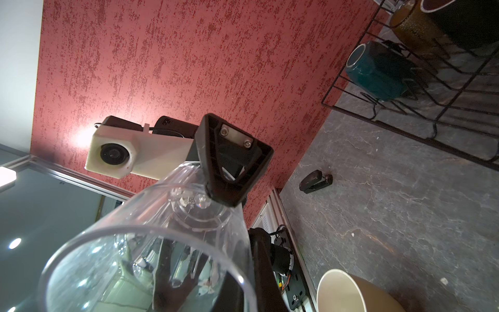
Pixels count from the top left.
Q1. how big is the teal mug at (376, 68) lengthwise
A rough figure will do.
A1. Looks like 130 mm.

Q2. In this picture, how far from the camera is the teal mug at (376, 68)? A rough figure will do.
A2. 341 mm, roughly.

